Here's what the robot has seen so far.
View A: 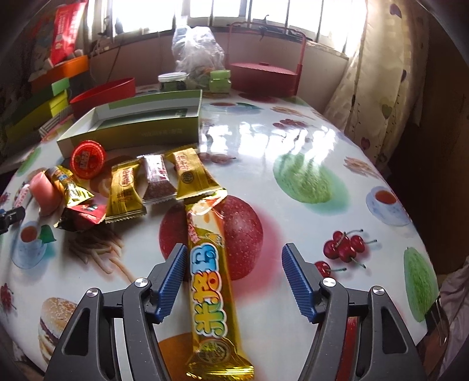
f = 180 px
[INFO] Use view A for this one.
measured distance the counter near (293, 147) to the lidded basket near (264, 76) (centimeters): 29.4
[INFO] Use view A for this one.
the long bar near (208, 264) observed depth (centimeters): 9.8
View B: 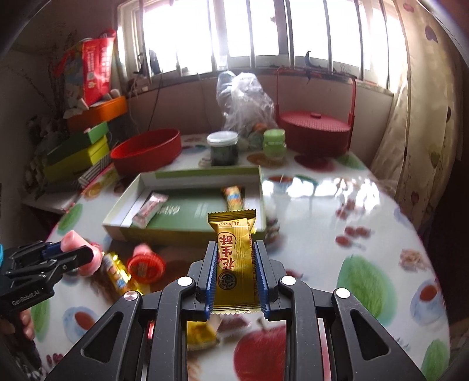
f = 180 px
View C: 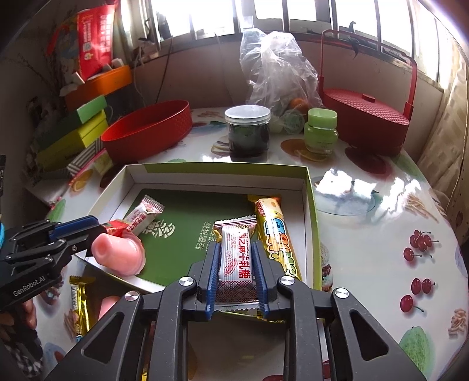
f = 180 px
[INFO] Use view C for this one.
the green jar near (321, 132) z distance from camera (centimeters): 23.7
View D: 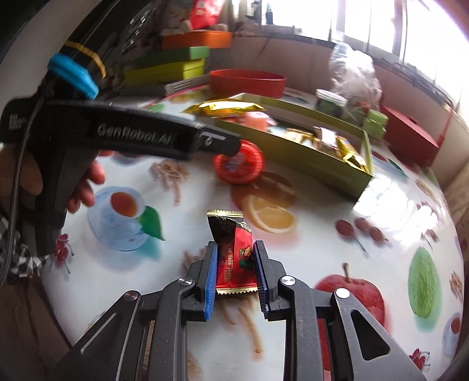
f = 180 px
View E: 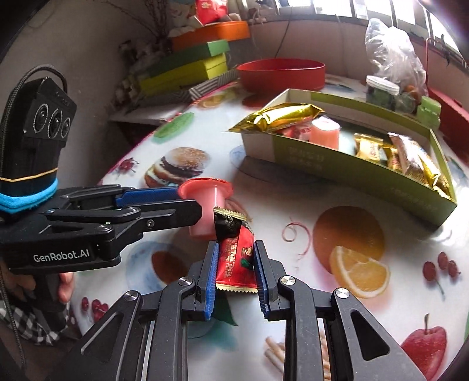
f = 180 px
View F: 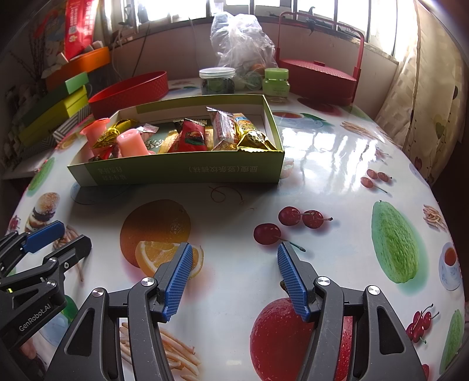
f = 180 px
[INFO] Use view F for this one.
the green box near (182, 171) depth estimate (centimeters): 15.8
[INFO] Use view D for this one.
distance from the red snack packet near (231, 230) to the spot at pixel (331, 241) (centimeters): 9.4
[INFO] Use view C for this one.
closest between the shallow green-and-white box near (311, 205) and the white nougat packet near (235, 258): white nougat packet
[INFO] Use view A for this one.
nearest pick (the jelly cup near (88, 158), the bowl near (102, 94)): jelly cup
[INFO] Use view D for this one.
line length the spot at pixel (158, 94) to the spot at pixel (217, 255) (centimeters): 54.3
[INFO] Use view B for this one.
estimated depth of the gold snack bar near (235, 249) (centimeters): 11.5
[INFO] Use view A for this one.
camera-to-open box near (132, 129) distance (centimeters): 19.8
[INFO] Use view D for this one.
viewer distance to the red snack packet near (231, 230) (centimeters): 12.2
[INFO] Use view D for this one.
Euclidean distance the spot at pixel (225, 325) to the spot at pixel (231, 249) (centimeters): 5.5
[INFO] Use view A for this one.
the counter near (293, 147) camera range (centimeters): 23.9
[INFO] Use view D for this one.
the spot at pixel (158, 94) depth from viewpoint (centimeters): 45.4
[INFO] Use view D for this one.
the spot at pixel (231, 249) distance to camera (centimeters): 11.4
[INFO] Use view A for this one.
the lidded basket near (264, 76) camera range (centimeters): 39.2
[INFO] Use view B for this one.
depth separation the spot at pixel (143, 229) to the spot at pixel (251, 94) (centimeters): 20.0
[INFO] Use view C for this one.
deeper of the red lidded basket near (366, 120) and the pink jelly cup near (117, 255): red lidded basket
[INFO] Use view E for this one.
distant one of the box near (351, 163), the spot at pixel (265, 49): spot at pixel (265, 49)
